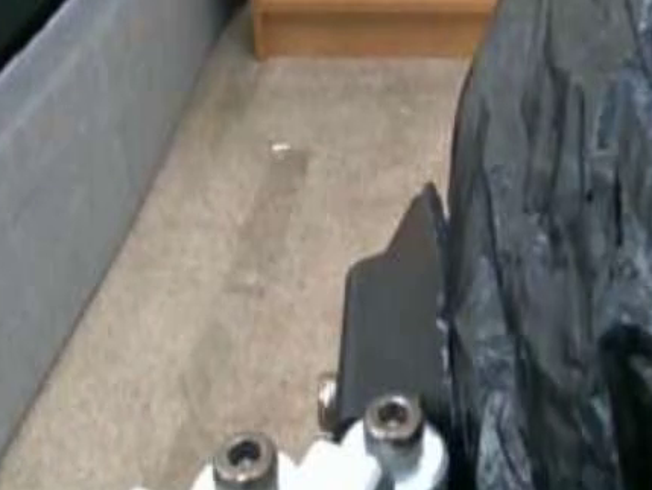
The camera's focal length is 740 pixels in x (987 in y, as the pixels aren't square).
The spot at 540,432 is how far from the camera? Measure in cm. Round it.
9 centimeters.
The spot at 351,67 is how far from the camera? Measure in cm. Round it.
104 centimeters.
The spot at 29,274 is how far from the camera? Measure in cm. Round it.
65 centimeters.
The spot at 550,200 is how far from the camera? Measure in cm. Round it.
10 centimeters.
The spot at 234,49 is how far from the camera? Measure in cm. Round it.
111 centimeters.
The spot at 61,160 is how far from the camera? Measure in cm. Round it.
69 centimeters.
